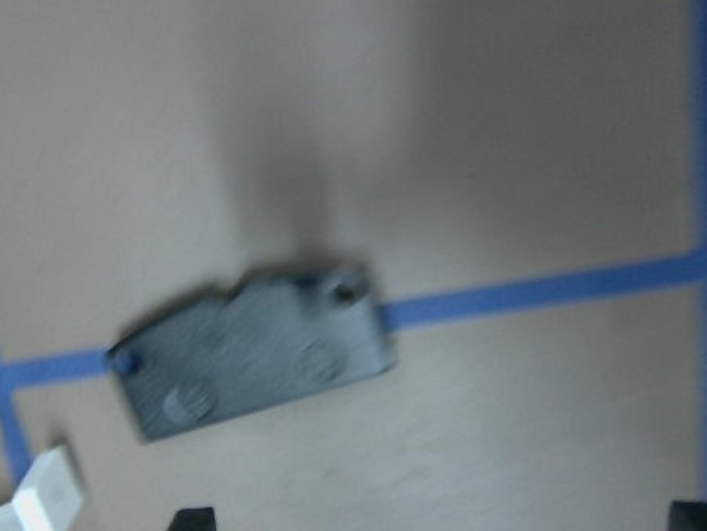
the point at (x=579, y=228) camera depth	22.8 centimetres
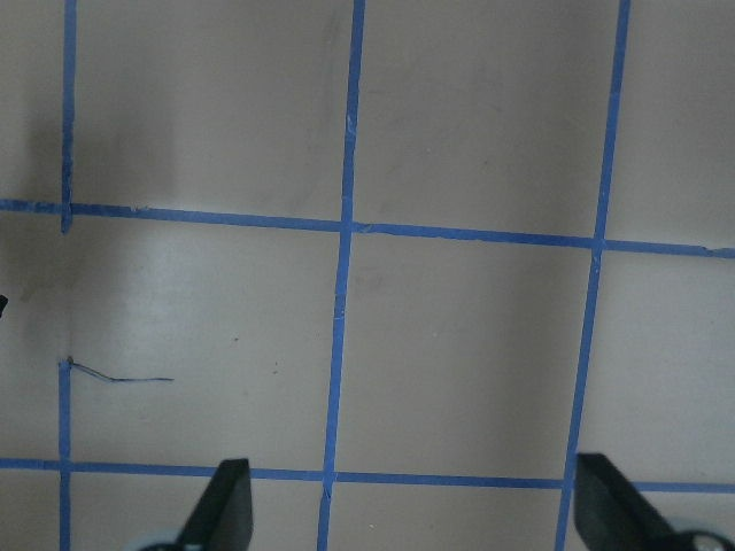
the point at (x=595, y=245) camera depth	50.3 centimetres
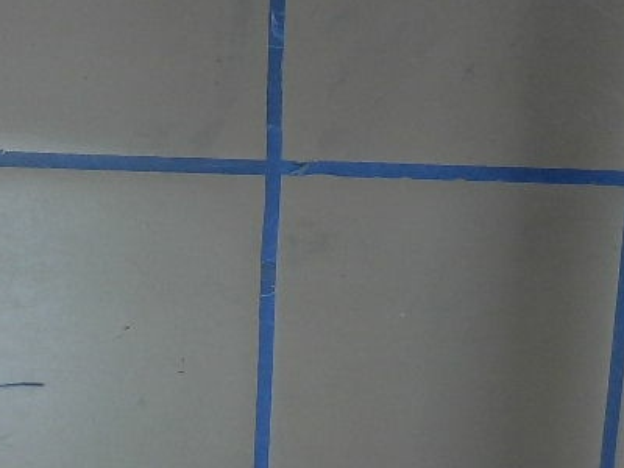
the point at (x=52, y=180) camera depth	46.3 centimetres
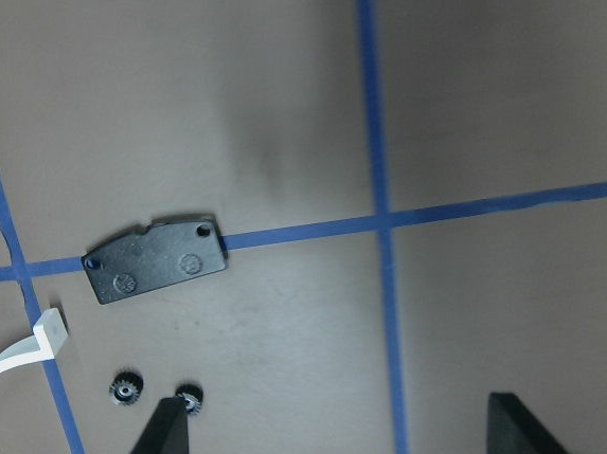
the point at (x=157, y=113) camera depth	30.2 centimetres
